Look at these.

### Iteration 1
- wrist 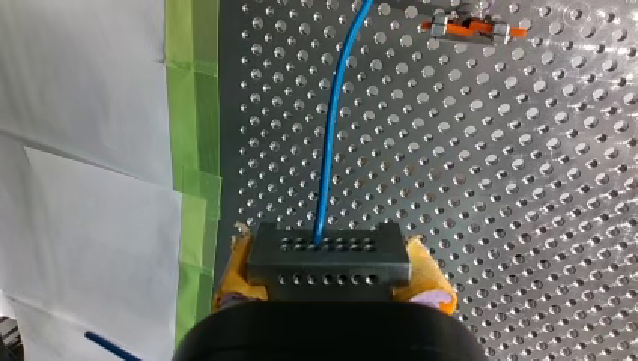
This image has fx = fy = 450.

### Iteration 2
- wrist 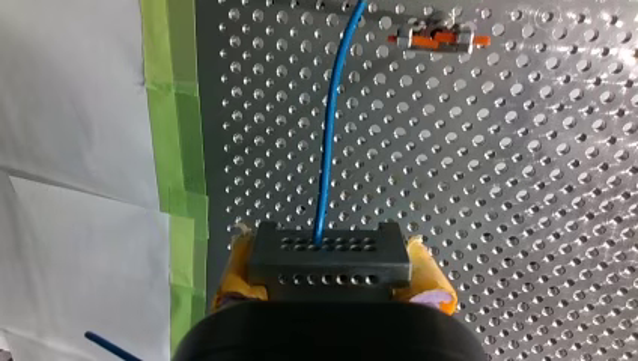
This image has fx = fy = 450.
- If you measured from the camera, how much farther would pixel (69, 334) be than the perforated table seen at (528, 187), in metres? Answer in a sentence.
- Pixel (69, 334) is 0.22 m farther back.
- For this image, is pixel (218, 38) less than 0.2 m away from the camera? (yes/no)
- No
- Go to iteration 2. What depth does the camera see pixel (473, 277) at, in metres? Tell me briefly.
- Somewhere near 0.39 m.
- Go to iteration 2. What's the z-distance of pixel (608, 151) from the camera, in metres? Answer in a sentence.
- Pixel (608, 151) sits about 0.33 m away.
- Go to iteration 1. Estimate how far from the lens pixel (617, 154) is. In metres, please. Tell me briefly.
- Looks like 0.33 m.
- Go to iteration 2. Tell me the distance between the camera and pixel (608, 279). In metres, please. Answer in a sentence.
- I'd estimate 0.37 m.
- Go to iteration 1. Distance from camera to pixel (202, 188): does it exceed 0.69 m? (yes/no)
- No
